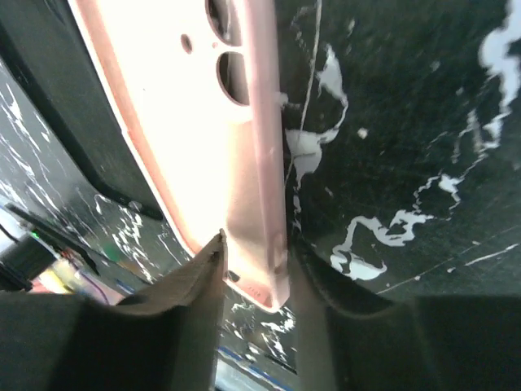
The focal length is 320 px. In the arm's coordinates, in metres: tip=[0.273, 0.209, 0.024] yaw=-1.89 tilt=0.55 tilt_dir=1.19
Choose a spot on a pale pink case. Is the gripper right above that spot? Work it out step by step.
Pale pink case: at (207, 151)
Going straight down, the gripper lands at: (258, 240)
Offset right in the image ~ -0.026 m
Offset up in the image ~ 0.040 m
Image right, in the arm's axes = (cos(yaw), sin(yaw)) = (cos(-1.89), sin(-1.89)) = (-0.314, -0.949)
Image up, in the arm's axes = (-sin(yaw), cos(yaw)) = (0.949, -0.314)
Move = offset right * image right + offset up * image up = -0.026 * (-0.314, -0.949) + 0.040 * (0.949, -0.314) = (0.046, 0.012) m
Target = tip + move = (0.273, 0.209) + (0.046, 0.012) = (0.319, 0.221) m
Distance to move = sqrt(0.046**2 + 0.012**2) = 0.048 m
Lined up (within 0.02 m)? 0.048 >= 0.02, so no
